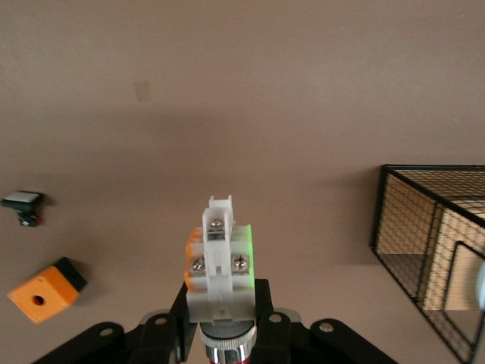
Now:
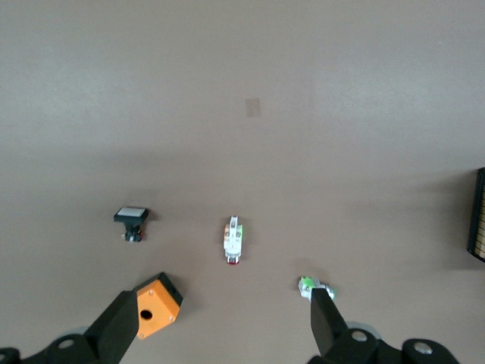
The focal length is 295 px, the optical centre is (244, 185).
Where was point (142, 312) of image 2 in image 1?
[35, 298]
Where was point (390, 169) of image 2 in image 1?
[291, 162]
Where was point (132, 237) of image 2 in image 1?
[25, 223]
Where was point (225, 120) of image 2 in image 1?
[115, 105]
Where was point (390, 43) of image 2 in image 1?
[288, 26]
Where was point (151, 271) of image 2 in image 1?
[54, 256]
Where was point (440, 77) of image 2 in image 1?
[342, 67]
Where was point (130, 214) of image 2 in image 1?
[20, 199]
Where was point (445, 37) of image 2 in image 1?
[346, 23]
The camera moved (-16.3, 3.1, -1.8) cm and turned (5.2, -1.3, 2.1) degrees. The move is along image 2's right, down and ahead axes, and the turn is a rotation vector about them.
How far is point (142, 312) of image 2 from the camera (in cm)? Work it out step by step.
In image 1: (35, 298)
Lens distortion: small
Without the rotation = (35, 298) rotated by (-5.2, 1.3, -2.1) degrees = (41, 336)
Parallax in x = 41 - 142 = -101 px
Pixels from centre = 41 - 244 = -203 px
Depth = (focal length * move right - pixels from centre * move ahead) / parallax = (295 * (-16.3) - (-203) * (-1.8)) / (-101) = (-4808.5 - 365.4) / (-101) = -5173.9 / (-101) = 51.2 cm
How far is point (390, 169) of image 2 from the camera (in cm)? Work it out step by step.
In image 1: (291, 162)
Lens distortion: small
Without the rotation = (291, 162) rotated by (-5.2, 1.3, -2.1) degrees = (297, 187)
Parallax in x = 297 - 390 = -93 px
Pixels from centre = 297 - 244 = 53 px
Depth = (focal length * move right - pixels from centre * move ahead) / parallax = (295 * (-16.3) - 53 * (-1.8)) / (-93) = (-4808.5 - (-95.4)) / (-93) = -4713.1 / (-93) = 50.7 cm
